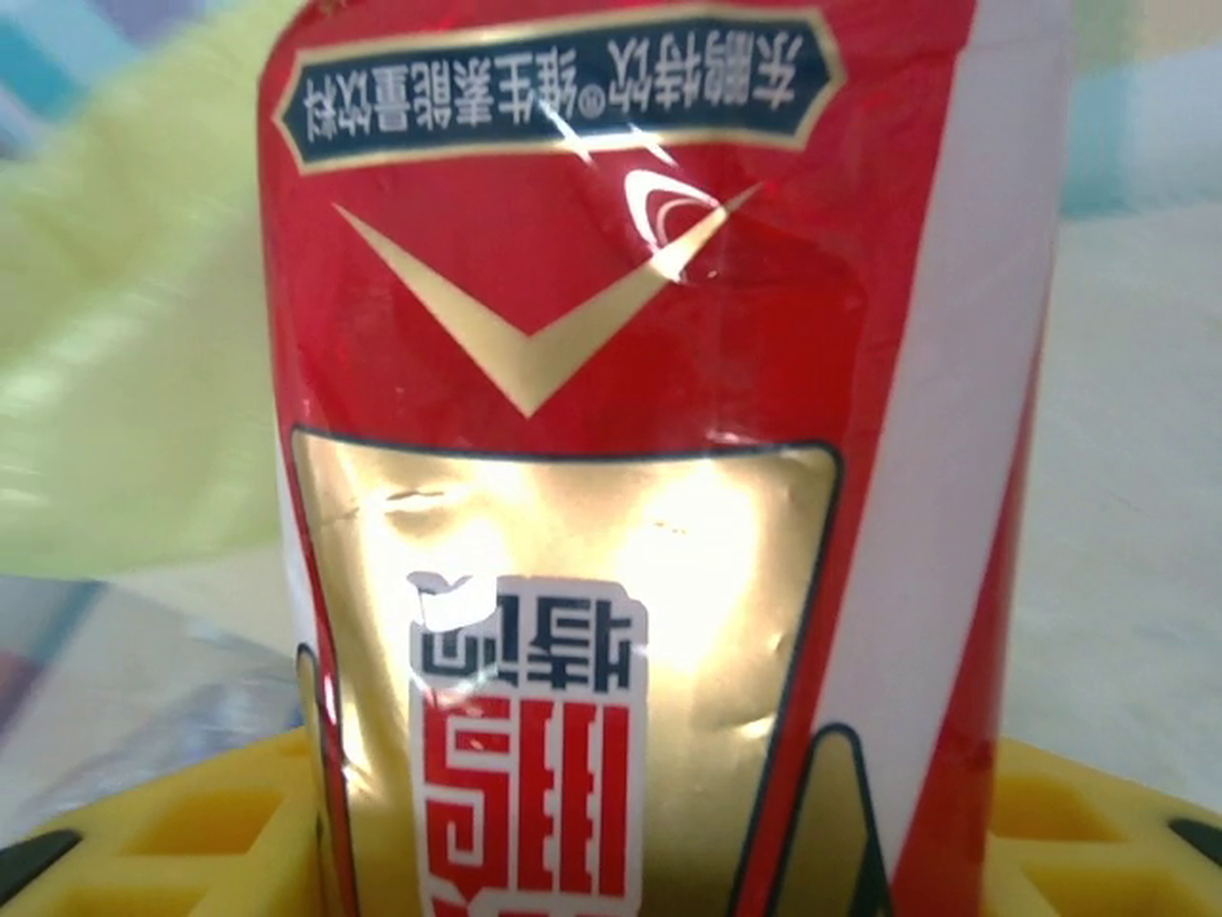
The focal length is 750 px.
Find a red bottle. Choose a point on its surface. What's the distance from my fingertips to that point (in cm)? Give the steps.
Where the fingertips would meet: at (614, 744), depth ≈ 9.3 cm
Red bottle: at (655, 295), depth ≈ 5.2 cm
Ahead = object depth - fingertip depth = 5.2 - 9.3 = -4.1 cm
Right of the fingertips ≈ 0.2 cm
Down from the fingertips ≈ -4.7 cm
Total distance = √(ahead² + right² + down²) = √((-4.1)² + 0.2² + (-4.7)²) = 6.2 cm
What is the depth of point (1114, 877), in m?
0.054
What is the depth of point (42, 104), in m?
0.622
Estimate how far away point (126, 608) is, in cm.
65.5
